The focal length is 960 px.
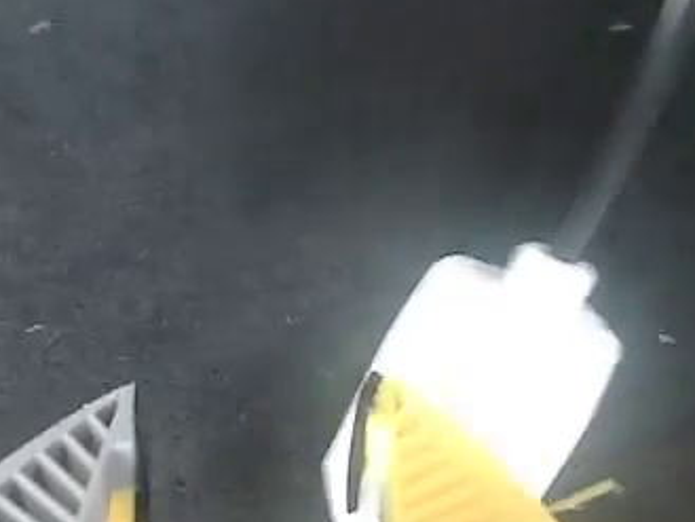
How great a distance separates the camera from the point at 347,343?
16.3cm

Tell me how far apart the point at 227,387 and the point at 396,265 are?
36 mm

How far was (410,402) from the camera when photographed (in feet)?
0.417

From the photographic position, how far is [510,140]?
0.150 m

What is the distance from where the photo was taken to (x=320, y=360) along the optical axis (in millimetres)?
164

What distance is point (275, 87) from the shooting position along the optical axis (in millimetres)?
141

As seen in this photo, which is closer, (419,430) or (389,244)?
(419,430)

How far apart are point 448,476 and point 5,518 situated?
50 mm

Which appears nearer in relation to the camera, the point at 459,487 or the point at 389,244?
the point at 459,487

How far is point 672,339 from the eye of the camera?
0.171 m

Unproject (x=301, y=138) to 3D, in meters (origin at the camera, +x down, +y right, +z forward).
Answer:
(-0.018, -0.007, 0.145)

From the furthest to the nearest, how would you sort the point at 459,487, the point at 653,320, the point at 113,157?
the point at 653,320 > the point at 113,157 > the point at 459,487

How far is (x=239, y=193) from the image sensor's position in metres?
0.148

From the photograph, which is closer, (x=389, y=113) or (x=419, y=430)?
(x=419, y=430)

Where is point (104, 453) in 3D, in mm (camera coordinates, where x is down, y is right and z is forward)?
(23, -29, 111)

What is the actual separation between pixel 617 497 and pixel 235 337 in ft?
0.267

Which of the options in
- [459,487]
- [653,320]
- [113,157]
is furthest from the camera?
[653,320]

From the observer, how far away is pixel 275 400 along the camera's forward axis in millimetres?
167

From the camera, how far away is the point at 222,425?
16.8cm

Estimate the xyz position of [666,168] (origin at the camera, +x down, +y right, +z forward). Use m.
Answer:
(-0.014, 0.049, 0.156)

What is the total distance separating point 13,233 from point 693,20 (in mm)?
106

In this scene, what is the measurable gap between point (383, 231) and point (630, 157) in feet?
0.128

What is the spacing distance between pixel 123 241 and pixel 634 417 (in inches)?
3.80
